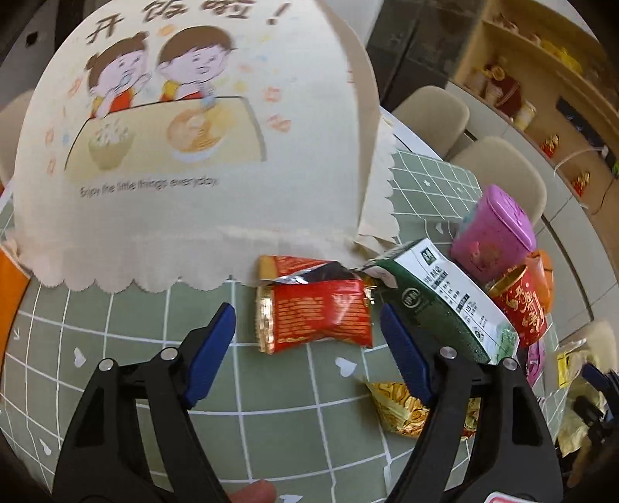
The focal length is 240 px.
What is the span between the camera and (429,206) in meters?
0.300

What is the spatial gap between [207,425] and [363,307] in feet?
0.425

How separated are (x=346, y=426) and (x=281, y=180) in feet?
0.590

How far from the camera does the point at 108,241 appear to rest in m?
0.136

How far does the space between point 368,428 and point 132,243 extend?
0.216m

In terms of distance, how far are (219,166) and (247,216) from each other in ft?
0.139

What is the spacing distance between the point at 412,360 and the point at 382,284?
109mm

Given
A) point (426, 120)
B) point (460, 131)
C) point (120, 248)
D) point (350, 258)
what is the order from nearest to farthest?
point (120, 248) → point (350, 258) → point (460, 131) → point (426, 120)

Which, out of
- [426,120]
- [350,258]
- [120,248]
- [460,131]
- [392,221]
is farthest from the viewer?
[426,120]

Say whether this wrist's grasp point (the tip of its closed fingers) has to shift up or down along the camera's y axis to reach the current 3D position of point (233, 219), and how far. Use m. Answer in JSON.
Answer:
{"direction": "up", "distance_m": 0.055}

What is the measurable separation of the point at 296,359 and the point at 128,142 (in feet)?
0.628

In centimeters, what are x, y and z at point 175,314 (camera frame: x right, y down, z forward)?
(-9.1, 4.7, 14.3)

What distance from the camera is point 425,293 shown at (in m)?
0.154

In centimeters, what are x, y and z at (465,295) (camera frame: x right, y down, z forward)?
(12.4, 3.8, 15.3)

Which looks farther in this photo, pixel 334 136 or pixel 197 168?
pixel 334 136

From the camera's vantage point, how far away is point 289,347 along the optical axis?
0.137 m

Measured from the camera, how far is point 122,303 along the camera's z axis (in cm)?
13.3

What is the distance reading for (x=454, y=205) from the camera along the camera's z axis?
32.8cm

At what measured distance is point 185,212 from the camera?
154mm

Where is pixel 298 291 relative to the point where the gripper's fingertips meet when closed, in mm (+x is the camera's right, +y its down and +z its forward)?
(-5, -7, 19)

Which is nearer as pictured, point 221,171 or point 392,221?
point 221,171

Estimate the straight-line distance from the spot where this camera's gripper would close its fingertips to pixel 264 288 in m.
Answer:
0.035

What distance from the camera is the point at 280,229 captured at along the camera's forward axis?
0.184m

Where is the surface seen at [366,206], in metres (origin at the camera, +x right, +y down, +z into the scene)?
(0.061, -0.043, 0.239)

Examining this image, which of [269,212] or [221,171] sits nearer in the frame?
[221,171]

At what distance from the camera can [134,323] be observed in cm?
12.9

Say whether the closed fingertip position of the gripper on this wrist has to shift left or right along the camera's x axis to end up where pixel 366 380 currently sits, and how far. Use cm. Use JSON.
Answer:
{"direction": "right", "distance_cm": 4.2}
